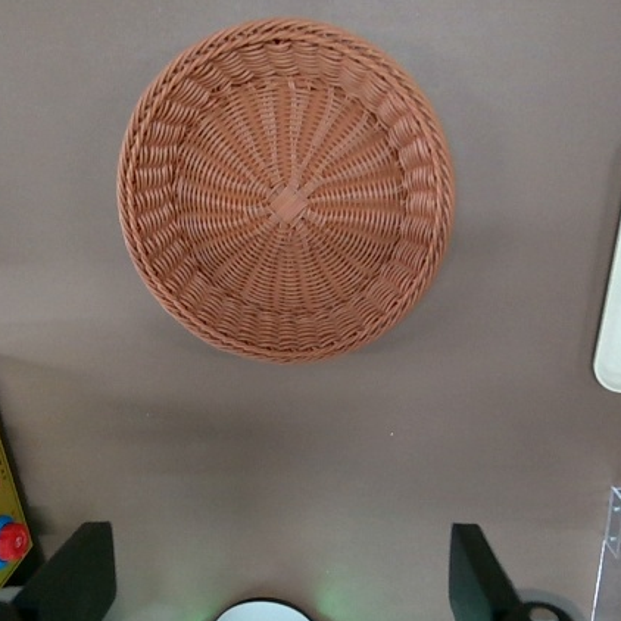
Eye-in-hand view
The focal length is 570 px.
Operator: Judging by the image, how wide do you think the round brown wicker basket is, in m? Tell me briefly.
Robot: 0.290 m
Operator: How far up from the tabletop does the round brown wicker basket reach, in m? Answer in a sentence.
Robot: Its top is 0.054 m up.
